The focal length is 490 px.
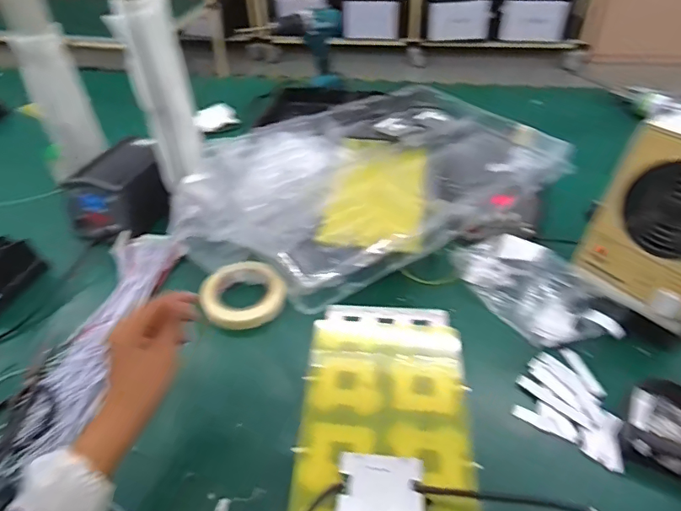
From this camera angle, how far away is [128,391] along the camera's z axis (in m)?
0.45

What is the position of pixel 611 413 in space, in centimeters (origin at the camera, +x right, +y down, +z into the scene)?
(30.1, 17.6, 55.9)

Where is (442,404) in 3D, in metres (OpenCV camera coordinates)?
(0.088, 0.130, 0.429)

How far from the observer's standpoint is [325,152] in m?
0.81

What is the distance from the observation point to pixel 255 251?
67.5 cm

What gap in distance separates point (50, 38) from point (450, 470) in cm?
80.9

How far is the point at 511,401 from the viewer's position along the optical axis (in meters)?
0.58

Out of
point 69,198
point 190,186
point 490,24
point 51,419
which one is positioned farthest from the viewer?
point 490,24

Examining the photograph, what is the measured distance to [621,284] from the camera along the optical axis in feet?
2.00

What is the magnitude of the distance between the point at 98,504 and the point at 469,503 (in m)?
0.31

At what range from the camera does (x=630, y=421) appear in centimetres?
54.9

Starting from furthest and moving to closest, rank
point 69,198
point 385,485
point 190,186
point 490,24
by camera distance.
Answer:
point 490,24
point 69,198
point 190,186
point 385,485

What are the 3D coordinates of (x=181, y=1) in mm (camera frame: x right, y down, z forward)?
(-715, -1140, 2141)

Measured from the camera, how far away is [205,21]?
7.218 feet

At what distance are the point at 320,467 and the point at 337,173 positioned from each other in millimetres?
494

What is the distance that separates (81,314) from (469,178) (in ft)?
2.02

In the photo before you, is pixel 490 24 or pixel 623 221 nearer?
pixel 623 221

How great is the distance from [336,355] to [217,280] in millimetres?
303

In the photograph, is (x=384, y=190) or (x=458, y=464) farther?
(x=384, y=190)

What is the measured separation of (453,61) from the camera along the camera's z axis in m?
2.63

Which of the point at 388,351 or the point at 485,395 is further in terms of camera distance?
the point at 485,395

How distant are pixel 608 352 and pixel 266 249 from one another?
456 mm

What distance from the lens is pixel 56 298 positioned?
70.5 cm
